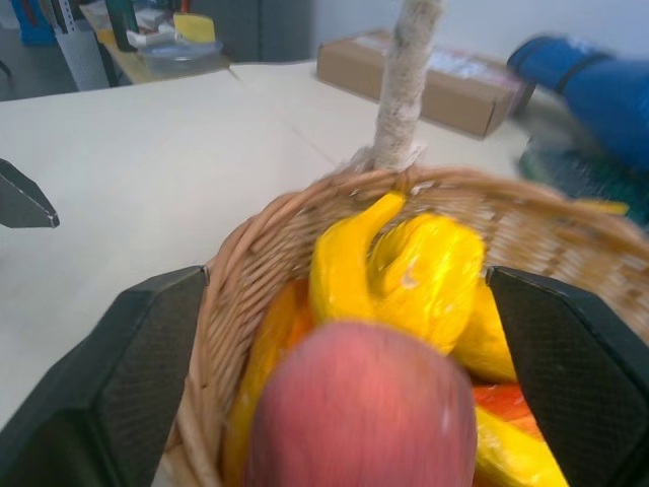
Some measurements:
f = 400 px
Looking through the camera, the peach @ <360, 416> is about 4 inches away.
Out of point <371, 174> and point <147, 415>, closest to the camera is point <147, 415>.
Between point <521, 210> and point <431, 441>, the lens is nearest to point <431, 441>.
